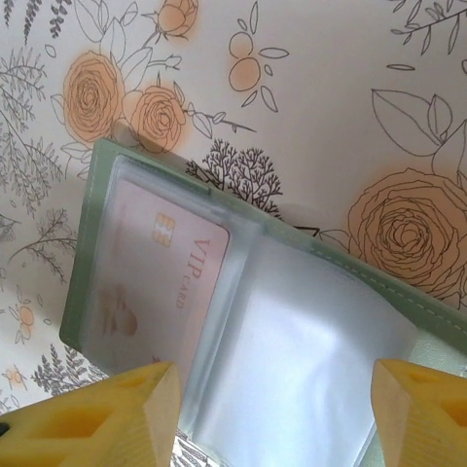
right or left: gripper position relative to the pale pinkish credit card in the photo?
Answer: Right.
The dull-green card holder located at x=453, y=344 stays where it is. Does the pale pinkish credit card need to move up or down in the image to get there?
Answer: Down.
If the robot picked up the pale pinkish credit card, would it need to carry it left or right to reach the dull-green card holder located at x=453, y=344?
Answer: Right.
